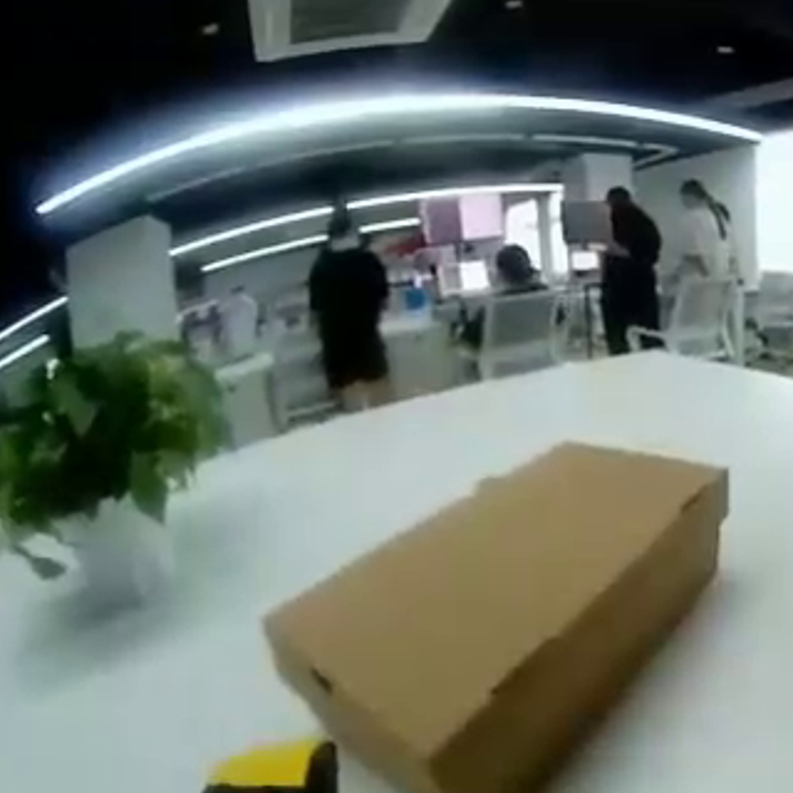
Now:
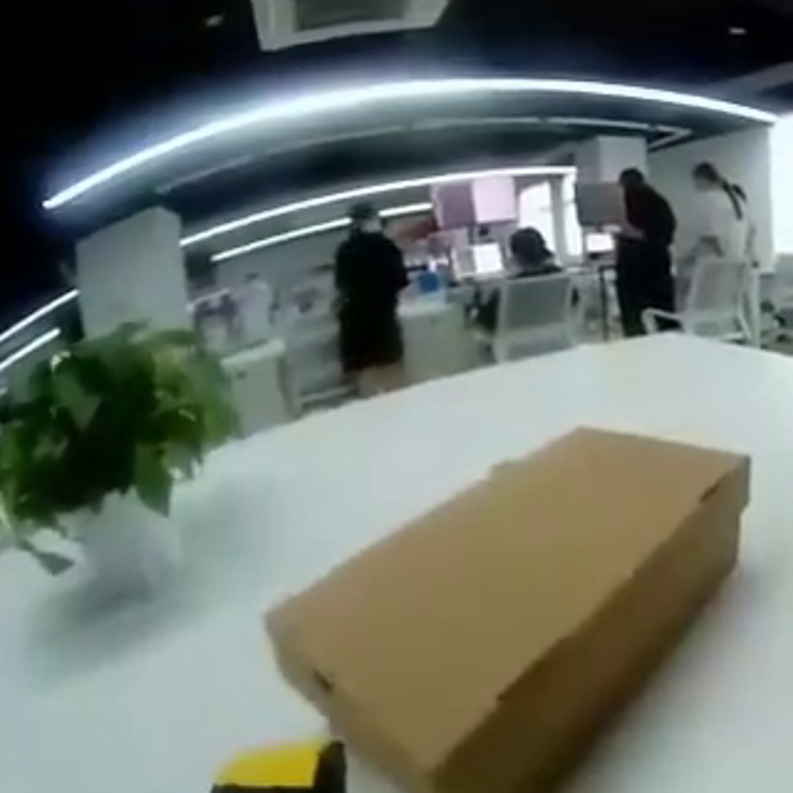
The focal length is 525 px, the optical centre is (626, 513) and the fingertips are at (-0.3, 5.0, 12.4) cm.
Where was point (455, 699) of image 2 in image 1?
[449, 694]
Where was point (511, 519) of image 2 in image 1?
[494, 532]
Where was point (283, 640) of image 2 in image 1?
[281, 641]
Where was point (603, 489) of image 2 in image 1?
[585, 502]
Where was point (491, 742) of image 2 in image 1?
[483, 737]
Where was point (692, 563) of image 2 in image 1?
[672, 573]
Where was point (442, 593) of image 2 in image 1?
[433, 598]
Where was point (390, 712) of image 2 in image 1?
[386, 708]
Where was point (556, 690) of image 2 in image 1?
[539, 695]
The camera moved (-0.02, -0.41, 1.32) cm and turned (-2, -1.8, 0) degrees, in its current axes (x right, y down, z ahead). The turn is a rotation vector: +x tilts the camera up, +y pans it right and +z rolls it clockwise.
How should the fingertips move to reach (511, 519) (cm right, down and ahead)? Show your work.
In image 1: (494, 532)
Lens distortion: small
With the camera's turn undone = (494, 532) rotated by (2, 1.8, 0) degrees = (511, 514)
Disparity in y = 514 - 519 = -5 px, too small to triangulate
Depth by eye ≈ 31.2 cm
Right of the camera ≈ -7.0 cm
Down from the camera ≈ 0.3 cm
Offset = (right, down, depth) - fingertips = (-7.0, 0.3, 31.2) - (-0.3, 5.0, 12.4) = (-6.7, -4.7, 18.8) cm
Is that point where the fingertips would close? no
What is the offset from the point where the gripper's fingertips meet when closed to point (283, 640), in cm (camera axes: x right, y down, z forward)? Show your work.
In image 1: (281, 641)
Lens distortion: too large to triangulate
Depth by eye ≈ 21.9 cm
Right of the camera ≈ -17.4 cm
Down from the camera ≈ 6.4 cm
Offset = (right, down, depth) - fingertips = (-17.4, 6.4, 21.9) - (-0.3, 5.0, 12.4) = (-17.1, 1.4, 9.5) cm
Is that point where the fingertips would close? no
